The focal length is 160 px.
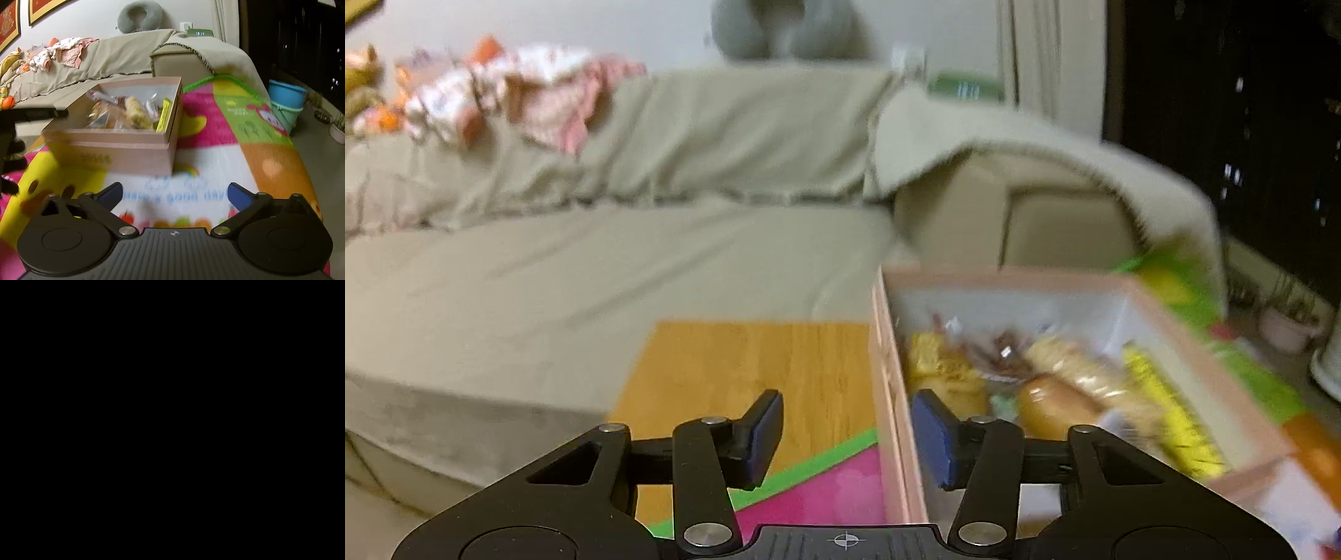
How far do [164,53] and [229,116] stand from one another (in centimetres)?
21.5

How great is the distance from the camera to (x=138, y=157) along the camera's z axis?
0.174 meters

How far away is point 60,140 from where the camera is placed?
0.590 feet

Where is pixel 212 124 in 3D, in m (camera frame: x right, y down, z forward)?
(0.065, -0.036, 0.275)

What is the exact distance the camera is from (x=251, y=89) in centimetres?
36.2

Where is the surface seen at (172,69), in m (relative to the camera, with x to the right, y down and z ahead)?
(-0.006, -0.181, 0.353)

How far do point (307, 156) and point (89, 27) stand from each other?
1926mm

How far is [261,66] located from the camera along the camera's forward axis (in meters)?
0.692

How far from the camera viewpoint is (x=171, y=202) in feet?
0.550

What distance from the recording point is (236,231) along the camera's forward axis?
56 mm

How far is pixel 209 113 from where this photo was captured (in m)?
0.311

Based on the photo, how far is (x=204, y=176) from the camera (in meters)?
0.192

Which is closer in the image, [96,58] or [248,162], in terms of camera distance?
[248,162]

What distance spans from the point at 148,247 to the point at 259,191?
161mm

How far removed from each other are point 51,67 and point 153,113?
124.4 centimetres

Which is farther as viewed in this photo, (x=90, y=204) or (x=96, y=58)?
(x=96, y=58)

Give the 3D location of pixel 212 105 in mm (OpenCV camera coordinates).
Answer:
(81, -87, 336)

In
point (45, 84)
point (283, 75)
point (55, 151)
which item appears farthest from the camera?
point (283, 75)

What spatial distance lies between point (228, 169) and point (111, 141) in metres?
0.145

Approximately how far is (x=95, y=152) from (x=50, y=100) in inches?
35.33

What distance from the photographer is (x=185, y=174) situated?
0.197 metres

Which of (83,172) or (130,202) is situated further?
(83,172)

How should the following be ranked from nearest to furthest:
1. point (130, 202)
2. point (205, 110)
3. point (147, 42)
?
point (130, 202)
point (205, 110)
point (147, 42)
